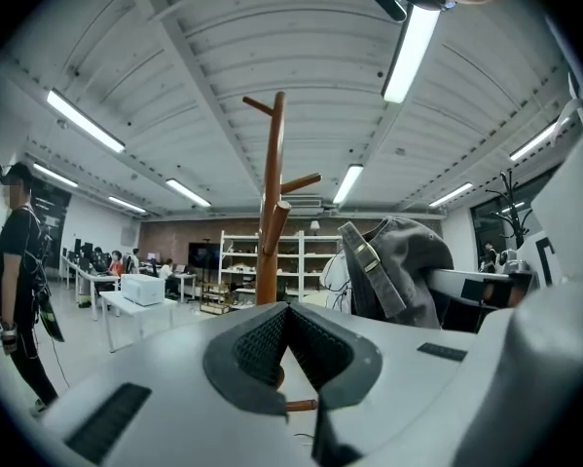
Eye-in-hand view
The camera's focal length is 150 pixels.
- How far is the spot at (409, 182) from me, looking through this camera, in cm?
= 262
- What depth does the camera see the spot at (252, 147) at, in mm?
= 1916
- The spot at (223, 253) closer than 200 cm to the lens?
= no
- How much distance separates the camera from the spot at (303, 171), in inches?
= 100
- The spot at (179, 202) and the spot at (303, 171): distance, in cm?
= 349
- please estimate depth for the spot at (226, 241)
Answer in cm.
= 352
